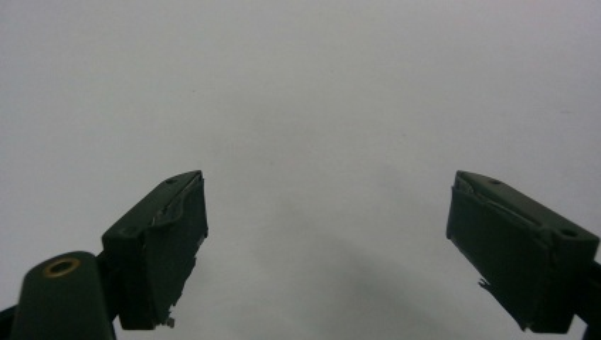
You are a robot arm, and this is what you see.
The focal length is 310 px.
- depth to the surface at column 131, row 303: 65 millimetres
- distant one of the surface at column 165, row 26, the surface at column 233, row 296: The surface at column 165, row 26
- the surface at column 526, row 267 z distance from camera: 67 millimetres
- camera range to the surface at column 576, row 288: 63 millimetres
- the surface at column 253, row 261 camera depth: 125 millimetres
